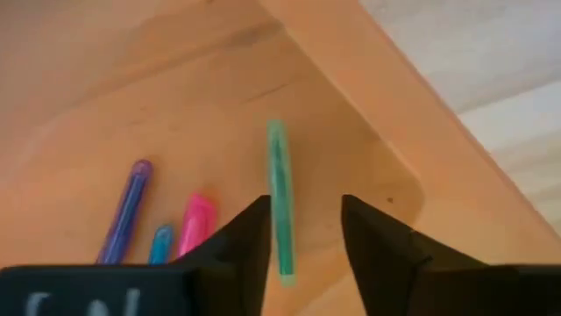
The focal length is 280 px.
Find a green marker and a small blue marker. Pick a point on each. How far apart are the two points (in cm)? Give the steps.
Green marker: pixel (280, 197), depth ≈ 14.7 cm
Small blue marker: pixel (161, 243), depth ≈ 15.3 cm
Offset across the image ≈ 6.9 cm
Depth offset = 15.3 − 14.7 = 0.6 cm
Distance = √(offset across the image² + depth offset²) = √(6.9² + 0.6²) = 6.9 cm
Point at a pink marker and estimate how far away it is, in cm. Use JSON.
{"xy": [196, 223], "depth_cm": 14.3}
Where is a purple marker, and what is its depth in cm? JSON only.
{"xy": [129, 209], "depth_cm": 14.7}
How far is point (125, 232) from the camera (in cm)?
14.9
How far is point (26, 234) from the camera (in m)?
0.161
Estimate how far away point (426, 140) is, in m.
0.141
